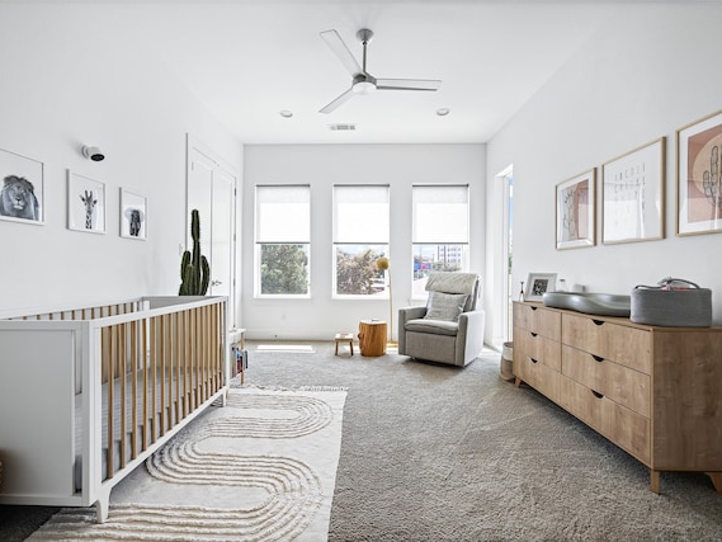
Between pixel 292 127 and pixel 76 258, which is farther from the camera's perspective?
pixel 292 127

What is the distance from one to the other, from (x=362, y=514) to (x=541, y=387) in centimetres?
181

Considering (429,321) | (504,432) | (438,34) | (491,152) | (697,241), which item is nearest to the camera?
(697,241)

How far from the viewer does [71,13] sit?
7.35ft

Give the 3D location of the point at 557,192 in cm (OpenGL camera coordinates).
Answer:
(166, 67, -341)

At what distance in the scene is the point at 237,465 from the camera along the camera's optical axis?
197 cm

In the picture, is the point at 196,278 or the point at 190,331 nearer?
the point at 190,331

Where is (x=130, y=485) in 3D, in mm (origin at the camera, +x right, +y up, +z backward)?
(-1044, -969, -1769)

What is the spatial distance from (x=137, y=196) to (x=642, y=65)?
11.3 feet

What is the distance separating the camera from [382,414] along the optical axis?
269 centimetres

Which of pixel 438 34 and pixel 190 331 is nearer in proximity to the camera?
pixel 190 331

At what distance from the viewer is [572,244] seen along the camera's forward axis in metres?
3.15

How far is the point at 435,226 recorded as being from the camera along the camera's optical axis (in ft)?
17.9

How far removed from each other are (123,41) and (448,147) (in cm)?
388

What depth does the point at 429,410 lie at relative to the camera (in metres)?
2.78

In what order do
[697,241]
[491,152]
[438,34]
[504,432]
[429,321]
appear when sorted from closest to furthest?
[697,241]
[504,432]
[438,34]
[429,321]
[491,152]

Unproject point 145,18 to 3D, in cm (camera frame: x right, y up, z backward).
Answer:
(-145, 170, -264)

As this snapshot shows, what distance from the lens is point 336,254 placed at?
547 centimetres

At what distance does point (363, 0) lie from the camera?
2.49m

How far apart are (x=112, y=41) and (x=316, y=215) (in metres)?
3.09

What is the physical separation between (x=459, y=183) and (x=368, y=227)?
136 cm

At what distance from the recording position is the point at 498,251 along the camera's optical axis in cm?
510

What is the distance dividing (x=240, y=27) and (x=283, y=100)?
123cm
